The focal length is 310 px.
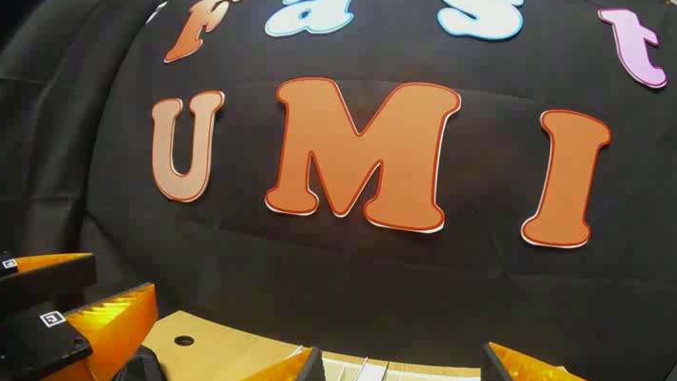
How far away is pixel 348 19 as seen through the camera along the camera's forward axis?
59.5cm

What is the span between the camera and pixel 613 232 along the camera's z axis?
16.98 inches

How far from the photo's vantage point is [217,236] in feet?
2.32

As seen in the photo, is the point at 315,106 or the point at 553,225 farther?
the point at 315,106

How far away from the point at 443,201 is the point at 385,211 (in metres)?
0.11

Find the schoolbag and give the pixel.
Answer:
(136, 380)

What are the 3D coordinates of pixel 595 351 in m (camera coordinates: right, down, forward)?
(0.614, 0.435, 0.447)

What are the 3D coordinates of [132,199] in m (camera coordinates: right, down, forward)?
(-0.655, 0.005, 0.807)

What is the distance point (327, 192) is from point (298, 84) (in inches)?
10.44

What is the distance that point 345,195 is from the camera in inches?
23.00

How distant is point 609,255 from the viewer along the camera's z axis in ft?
1.43

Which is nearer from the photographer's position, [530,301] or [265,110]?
[530,301]

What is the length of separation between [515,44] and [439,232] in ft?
1.53

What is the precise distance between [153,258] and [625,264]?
4.095 ft

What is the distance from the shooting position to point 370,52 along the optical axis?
0.57m

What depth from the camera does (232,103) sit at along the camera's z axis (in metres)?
0.67

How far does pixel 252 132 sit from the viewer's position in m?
0.65
